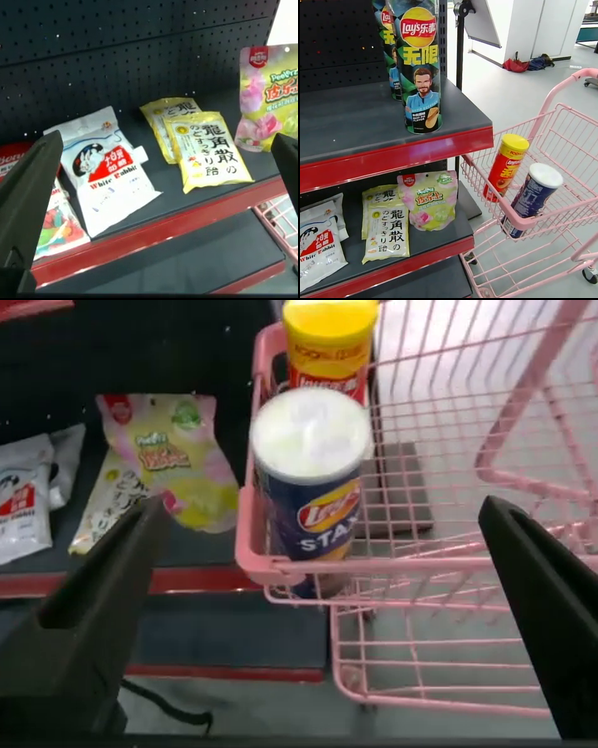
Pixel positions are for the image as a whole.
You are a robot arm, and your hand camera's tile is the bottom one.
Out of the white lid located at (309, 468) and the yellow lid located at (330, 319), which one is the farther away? The yellow lid.
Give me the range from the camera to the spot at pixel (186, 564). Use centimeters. Estimated at 58.0 centimeters.
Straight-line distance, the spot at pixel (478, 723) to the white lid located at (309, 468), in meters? It comes to 0.844 meters.
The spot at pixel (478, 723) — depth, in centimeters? I'd say 84.6 centimeters.
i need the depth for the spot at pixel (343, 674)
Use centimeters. Maybe 85.8 centimeters.
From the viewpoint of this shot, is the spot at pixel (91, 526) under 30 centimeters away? nope
